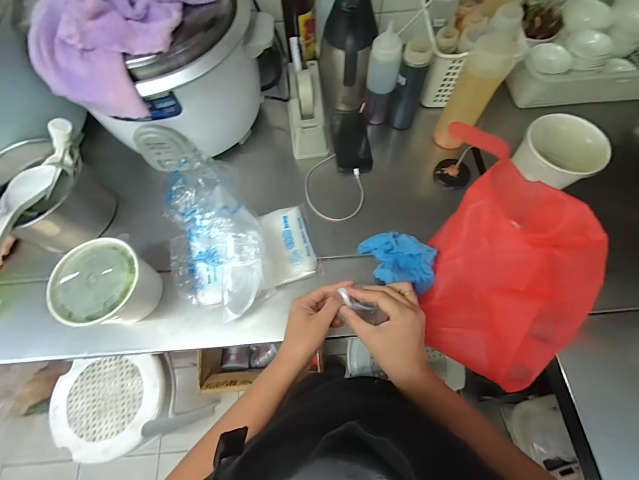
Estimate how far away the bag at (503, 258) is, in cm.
39.2
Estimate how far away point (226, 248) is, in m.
0.493
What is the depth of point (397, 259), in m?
0.499
